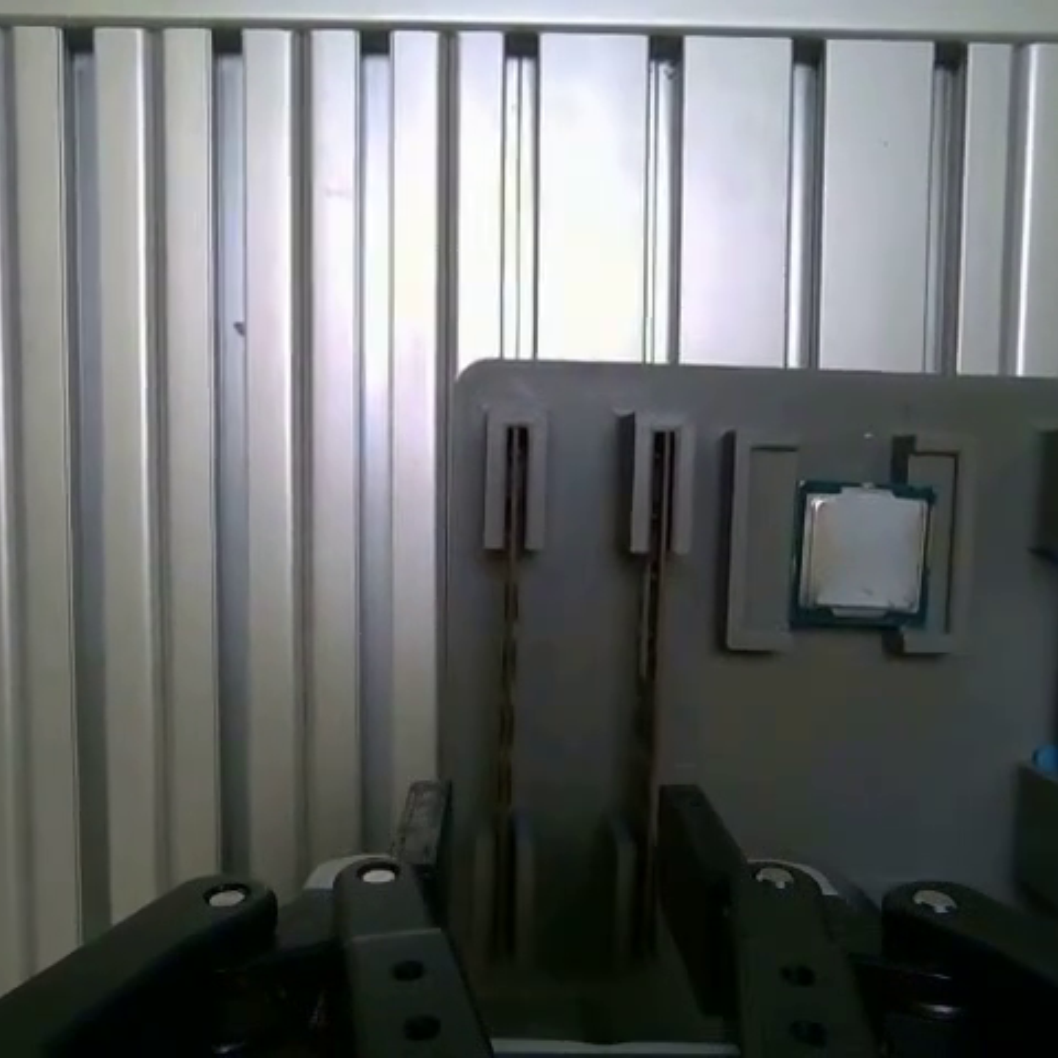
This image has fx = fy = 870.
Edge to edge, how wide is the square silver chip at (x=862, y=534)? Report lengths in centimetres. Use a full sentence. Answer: A gripper closing on the square silver chip at (x=862, y=534) needs an opening of about 3.2 cm.
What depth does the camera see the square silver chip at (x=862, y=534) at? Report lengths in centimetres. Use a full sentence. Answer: The square silver chip at (x=862, y=534) has a depth from the camera of 22.3 cm.
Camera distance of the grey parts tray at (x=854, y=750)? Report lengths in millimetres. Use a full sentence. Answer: The range from the camera to the grey parts tray at (x=854, y=750) is 239 mm.
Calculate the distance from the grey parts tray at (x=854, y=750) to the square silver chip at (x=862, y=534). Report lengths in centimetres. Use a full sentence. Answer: The actual distance between the grey parts tray at (x=854, y=750) and the square silver chip at (x=862, y=534) is close to 6.2 cm.
